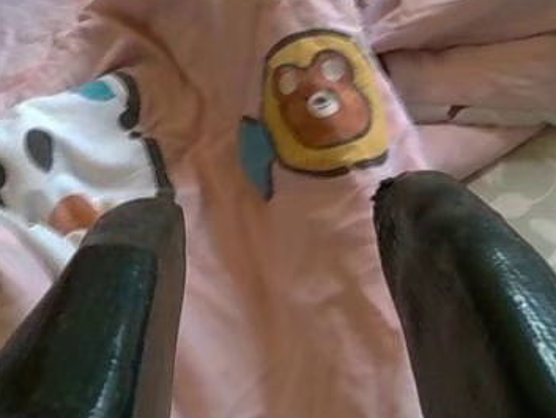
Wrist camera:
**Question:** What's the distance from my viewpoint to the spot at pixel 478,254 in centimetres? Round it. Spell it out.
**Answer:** Seven centimetres.

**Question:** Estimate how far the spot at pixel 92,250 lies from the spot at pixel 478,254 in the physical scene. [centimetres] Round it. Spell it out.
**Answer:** Four centimetres.

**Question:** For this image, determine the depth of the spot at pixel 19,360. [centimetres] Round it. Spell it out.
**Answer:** Six centimetres.

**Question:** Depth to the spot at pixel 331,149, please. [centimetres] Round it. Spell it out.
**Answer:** Twenty-six centimetres.

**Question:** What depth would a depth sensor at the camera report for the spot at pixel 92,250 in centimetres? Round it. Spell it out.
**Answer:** Seven centimetres.

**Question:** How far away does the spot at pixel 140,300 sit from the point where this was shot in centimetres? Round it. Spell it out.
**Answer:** Seven centimetres.

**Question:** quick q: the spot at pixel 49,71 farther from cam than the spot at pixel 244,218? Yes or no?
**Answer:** Yes.

